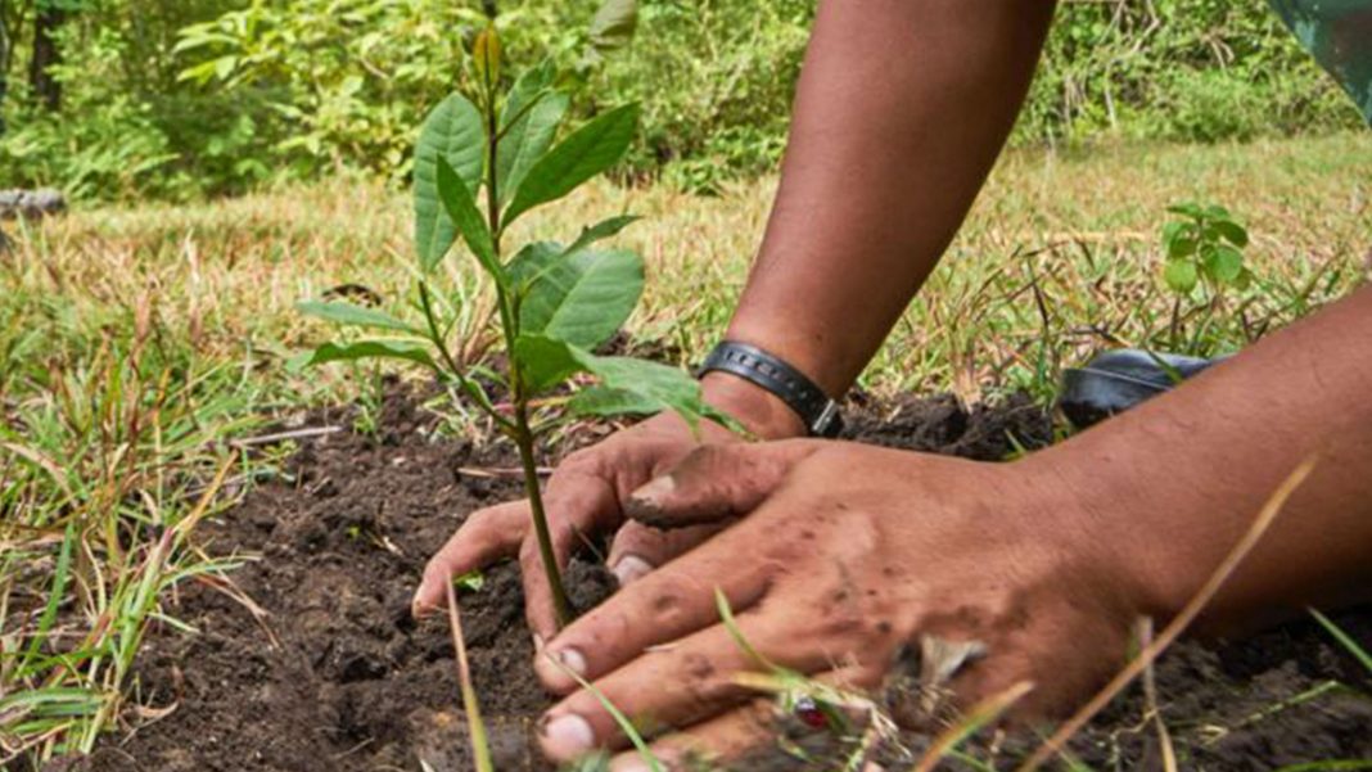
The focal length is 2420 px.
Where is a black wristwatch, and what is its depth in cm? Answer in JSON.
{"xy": [779, 384], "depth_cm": 106.3}
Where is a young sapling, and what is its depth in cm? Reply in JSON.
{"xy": [531, 278], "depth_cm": 86.2}
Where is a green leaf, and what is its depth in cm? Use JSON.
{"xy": [460, 156], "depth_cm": 85.4}
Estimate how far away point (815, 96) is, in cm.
113.9
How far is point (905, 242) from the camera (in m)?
1.122
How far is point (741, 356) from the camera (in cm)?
106.8
